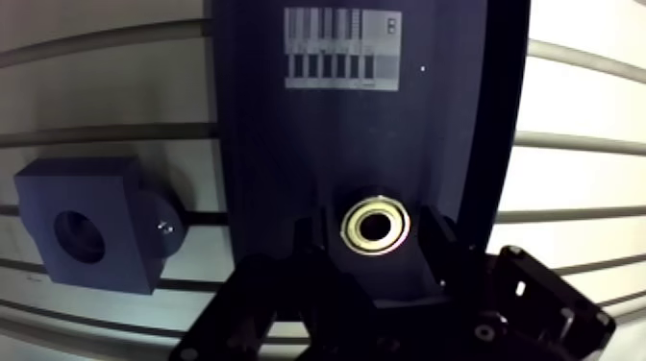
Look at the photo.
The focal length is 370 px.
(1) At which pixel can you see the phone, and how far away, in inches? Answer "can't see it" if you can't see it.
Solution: can't see it
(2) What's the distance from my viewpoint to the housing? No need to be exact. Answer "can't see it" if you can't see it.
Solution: Roughly 6 in
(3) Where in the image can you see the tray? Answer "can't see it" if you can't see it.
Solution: (289,144)
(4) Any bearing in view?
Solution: Yes
